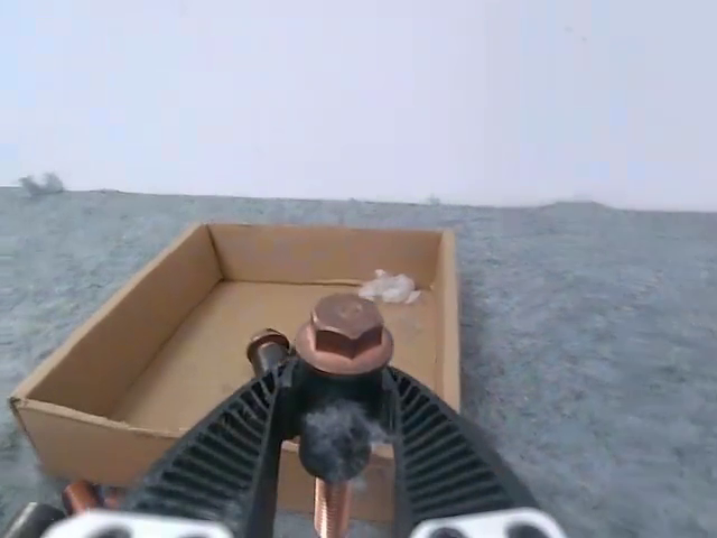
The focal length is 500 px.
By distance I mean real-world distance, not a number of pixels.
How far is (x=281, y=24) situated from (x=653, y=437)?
0.332 m

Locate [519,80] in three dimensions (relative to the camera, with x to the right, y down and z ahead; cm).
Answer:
(10.3, -13.0, 34.8)

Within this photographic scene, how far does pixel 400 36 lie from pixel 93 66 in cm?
23.9

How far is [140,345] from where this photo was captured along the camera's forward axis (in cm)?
23.6

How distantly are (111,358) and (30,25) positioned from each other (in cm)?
31.6

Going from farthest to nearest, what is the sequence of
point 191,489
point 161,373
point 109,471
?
point 161,373, point 109,471, point 191,489

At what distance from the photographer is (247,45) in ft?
1.196

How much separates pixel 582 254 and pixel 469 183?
10.0 cm

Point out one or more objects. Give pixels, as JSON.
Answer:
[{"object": "copper bolt", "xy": [343, 333]}]

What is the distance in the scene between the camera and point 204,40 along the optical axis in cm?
36.8

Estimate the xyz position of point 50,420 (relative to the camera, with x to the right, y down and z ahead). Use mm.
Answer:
(-107, 51, 170)

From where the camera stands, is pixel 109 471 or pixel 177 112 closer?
pixel 109 471

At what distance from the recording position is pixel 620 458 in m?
0.196

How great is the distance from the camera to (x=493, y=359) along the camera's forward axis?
0.251 metres

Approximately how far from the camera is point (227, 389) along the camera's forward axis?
0.227m

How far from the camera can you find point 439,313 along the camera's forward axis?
235 mm

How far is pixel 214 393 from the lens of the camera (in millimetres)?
226

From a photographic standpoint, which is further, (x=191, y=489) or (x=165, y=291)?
(x=165, y=291)
